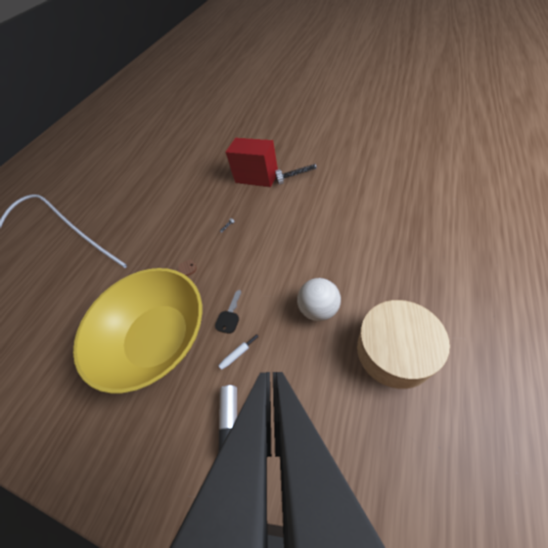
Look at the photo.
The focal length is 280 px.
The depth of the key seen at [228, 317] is 0.29 m.
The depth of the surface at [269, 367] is 0.25 m.
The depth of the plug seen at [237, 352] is 0.26 m.
